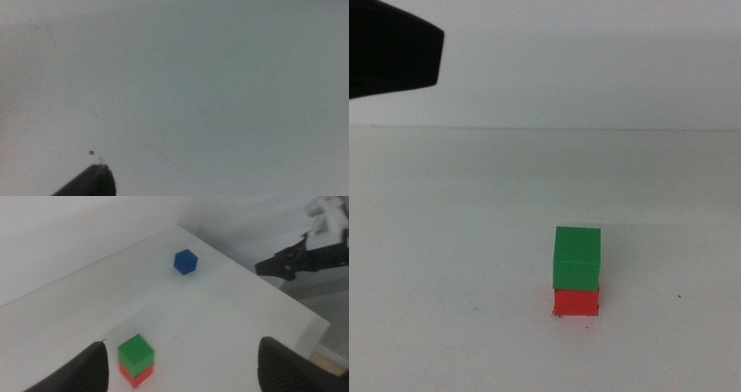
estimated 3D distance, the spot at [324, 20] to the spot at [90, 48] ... 191mm
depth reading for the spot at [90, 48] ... 409mm
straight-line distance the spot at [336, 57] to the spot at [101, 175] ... 276mm
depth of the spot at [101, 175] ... 112mm
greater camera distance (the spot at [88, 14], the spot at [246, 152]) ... The spot at [88, 14]
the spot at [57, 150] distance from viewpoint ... 383mm
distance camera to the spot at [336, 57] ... 347mm
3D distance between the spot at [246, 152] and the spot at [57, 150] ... 144mm
